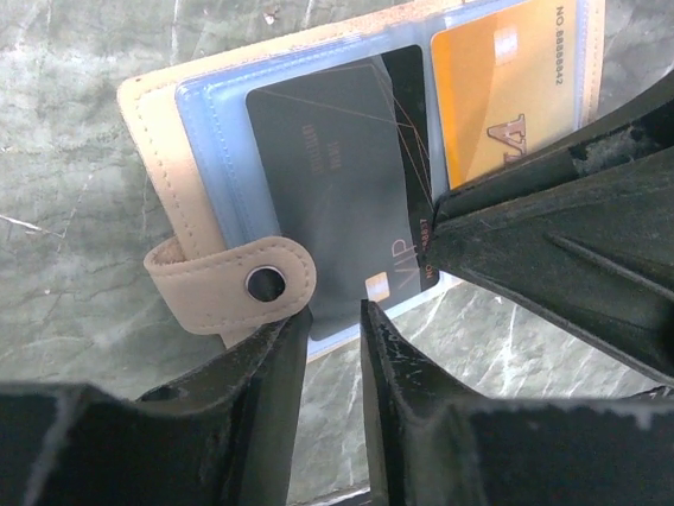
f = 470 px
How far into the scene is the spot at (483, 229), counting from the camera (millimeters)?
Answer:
131 millimeters
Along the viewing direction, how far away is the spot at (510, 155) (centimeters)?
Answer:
16.3 centimeters
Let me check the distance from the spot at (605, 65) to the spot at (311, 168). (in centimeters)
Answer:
13.2 centimeters
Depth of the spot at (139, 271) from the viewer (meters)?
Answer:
0.131 meters
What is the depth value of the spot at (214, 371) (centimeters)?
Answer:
8.7 centimeters
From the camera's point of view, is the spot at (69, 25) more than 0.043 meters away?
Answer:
yes
